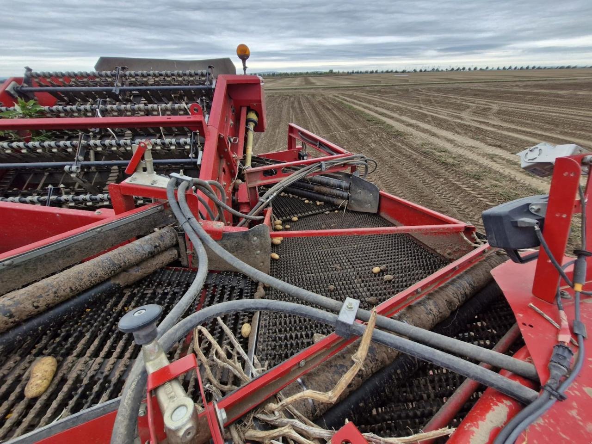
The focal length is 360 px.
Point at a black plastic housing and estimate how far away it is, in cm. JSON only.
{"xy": [514, 226], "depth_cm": 81.0}
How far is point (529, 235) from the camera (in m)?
0.82
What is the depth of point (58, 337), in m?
0.99
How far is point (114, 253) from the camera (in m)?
1.06
